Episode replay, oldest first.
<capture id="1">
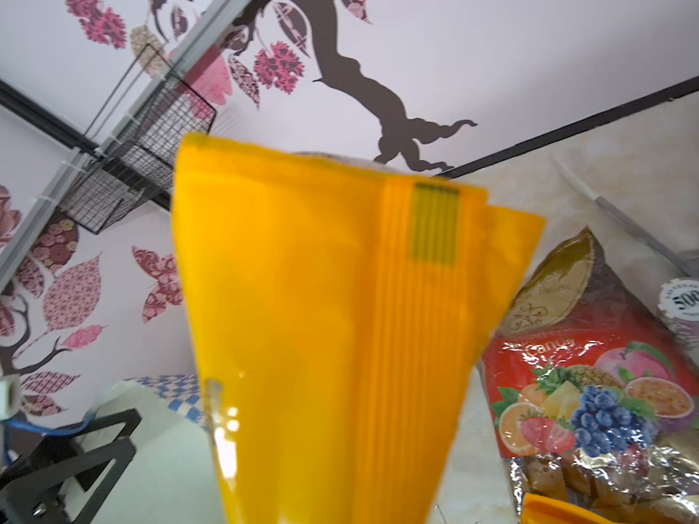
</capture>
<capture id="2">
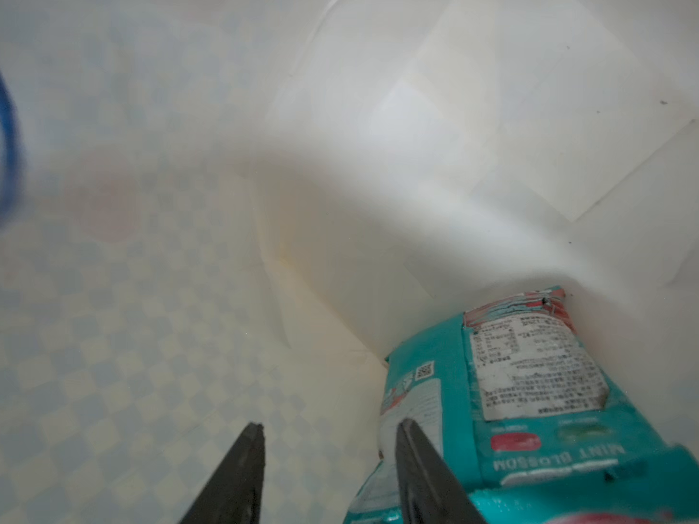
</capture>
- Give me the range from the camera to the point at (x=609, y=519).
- 11.5 centimetres
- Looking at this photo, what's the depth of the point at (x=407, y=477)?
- 8.7 centimetres
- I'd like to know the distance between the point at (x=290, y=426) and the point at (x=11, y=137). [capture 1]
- 88.0 centimetres
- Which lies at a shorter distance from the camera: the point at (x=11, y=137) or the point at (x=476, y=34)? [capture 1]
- the point at (x=476, y=34)
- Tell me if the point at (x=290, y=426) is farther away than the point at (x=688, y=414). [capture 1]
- no
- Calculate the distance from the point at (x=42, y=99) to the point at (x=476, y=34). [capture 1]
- 80.3 centimetres
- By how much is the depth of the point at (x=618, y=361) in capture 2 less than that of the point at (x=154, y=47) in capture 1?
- 28.9 centimetres
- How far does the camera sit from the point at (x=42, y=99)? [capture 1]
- 59.6 centimetres
